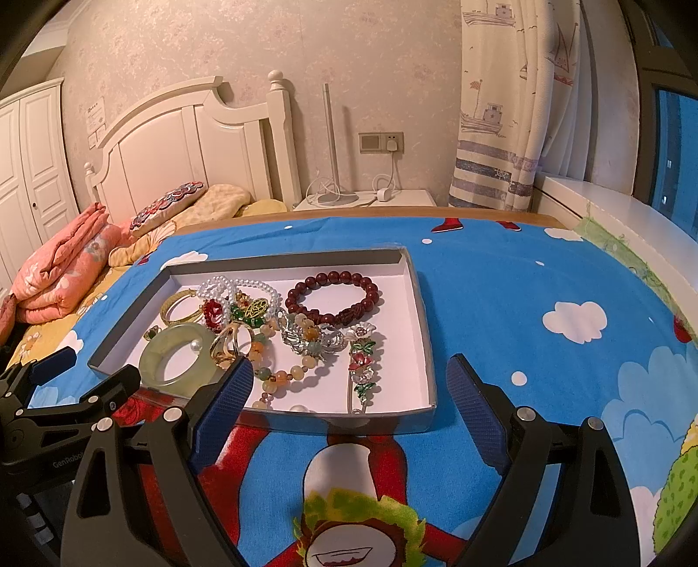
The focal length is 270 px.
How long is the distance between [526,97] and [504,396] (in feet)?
1.991

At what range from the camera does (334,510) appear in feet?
0.347

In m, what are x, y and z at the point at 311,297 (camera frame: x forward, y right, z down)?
(0.255, -0.038, 0.009)

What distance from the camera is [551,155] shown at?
0.423 m

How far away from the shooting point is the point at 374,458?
13.1 cm

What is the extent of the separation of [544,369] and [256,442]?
0.210m

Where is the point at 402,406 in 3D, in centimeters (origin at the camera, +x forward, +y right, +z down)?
(15.6, 3.2, 7.4)

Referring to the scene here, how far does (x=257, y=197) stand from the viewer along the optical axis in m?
1.090

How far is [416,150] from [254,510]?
3.664 ft

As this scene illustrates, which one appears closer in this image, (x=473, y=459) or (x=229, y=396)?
(x=229, y=396)

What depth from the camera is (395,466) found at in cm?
12.5

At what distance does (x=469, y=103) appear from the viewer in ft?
1.929

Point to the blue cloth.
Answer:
[523,296]

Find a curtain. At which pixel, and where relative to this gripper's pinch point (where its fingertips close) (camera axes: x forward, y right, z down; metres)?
[514, 109], offset (0.378, 0.444, -0.525)

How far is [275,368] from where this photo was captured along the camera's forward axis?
0.186 m

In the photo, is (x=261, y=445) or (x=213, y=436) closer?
(x=213, y=436)

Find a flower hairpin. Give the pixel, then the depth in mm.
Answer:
[361, 367], 175 mm

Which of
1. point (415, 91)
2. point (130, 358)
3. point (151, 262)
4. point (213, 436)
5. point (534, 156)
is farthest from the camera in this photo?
point (415, 91)

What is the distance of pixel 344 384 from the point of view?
0.174m

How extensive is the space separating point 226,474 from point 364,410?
9.7 centimetres
